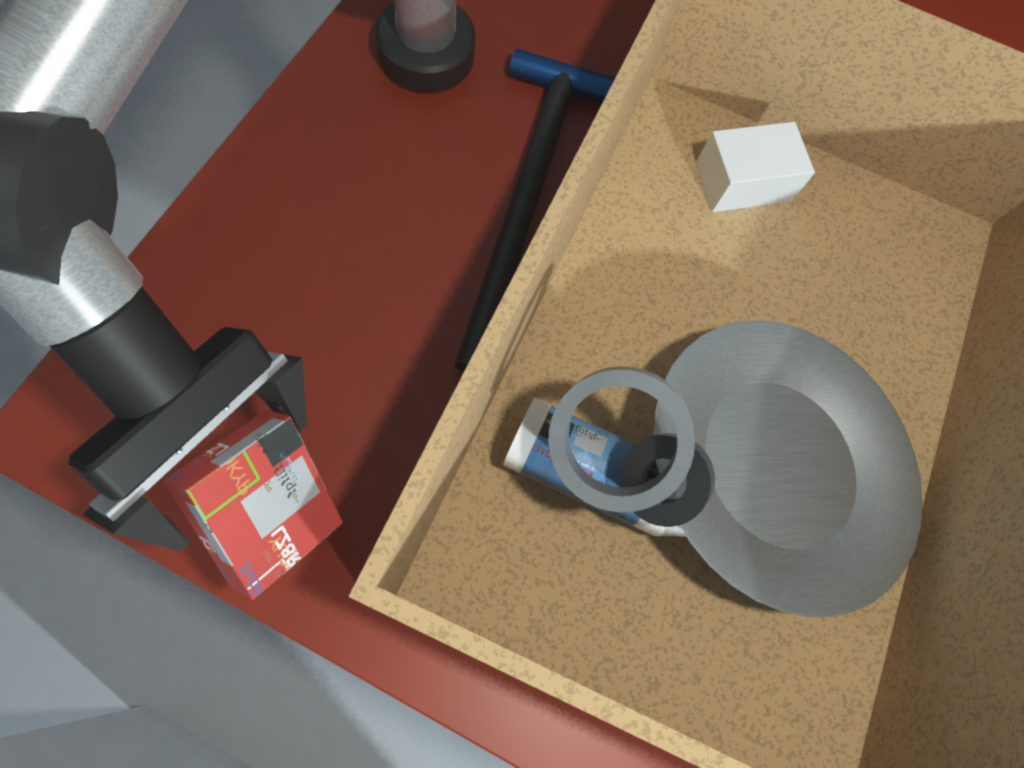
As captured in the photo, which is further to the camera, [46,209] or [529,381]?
[529,381]

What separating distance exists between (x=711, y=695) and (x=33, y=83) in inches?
22.62

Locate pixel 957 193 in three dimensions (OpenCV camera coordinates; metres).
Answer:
(0.443, -0.189, 0.731)

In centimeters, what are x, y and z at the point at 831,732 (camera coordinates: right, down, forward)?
(24.8, 27.0, 57.1)

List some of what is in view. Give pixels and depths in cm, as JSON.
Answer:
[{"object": "hammer", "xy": [528, 179], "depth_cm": 68.4}]

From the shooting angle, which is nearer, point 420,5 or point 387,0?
point 420,5

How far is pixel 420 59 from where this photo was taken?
0.705 metres

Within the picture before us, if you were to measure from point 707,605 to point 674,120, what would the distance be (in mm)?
474

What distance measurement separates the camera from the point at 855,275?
710 mm

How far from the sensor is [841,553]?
578 mm

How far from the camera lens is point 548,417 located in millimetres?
572

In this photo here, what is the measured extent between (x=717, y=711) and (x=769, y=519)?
0.153 metres

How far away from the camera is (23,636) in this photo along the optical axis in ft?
4.416

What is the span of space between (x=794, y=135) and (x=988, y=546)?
0.397 meters

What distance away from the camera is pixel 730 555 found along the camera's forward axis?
0.544 meters

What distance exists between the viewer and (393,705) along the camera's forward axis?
1.367 meters

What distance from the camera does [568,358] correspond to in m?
0.653

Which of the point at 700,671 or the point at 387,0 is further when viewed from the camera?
the point at 387,0
